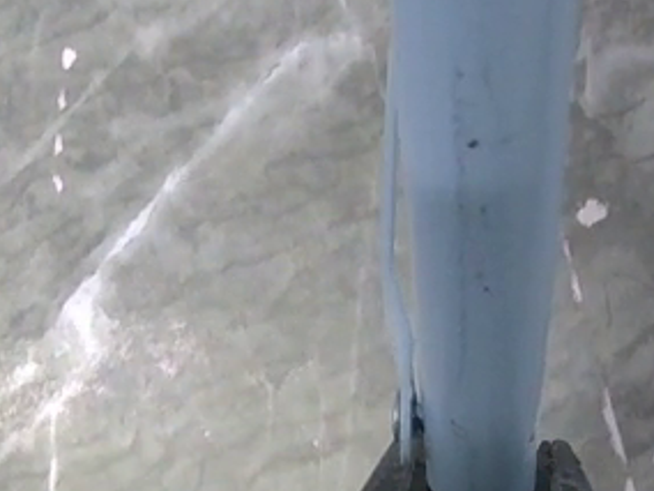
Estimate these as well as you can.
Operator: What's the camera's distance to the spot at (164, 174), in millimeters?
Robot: 249
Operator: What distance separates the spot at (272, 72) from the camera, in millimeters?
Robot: 248
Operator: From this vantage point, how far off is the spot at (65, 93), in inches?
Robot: 10.0
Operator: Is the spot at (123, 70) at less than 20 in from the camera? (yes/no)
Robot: yes
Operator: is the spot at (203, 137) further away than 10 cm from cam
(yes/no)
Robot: yes
